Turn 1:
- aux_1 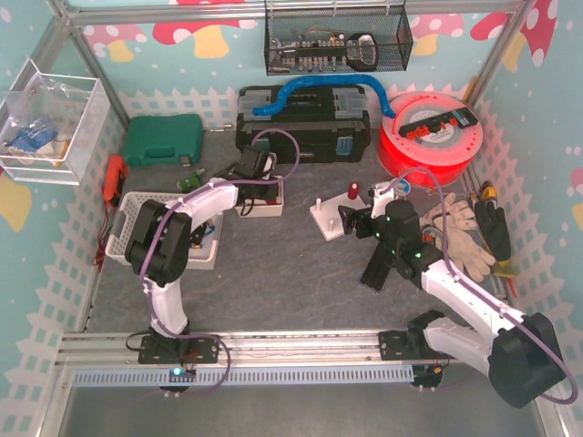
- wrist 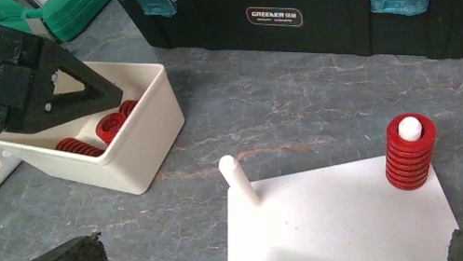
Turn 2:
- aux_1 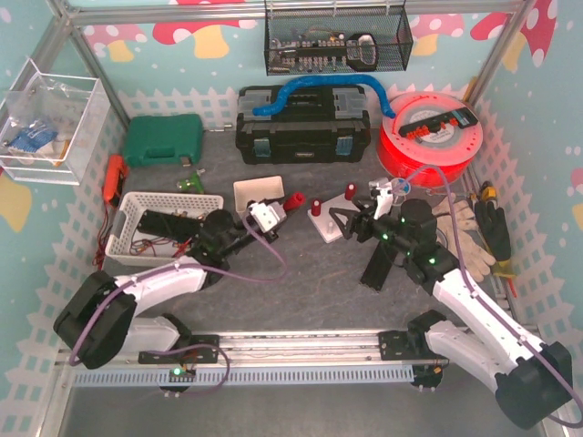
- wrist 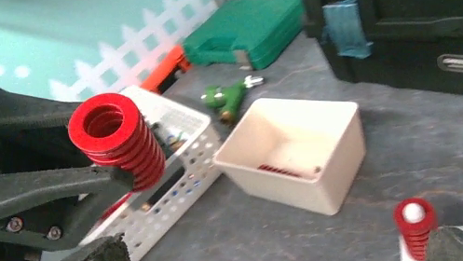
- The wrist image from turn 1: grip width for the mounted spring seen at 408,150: 2.8cm
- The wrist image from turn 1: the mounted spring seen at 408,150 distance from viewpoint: 21.9cm
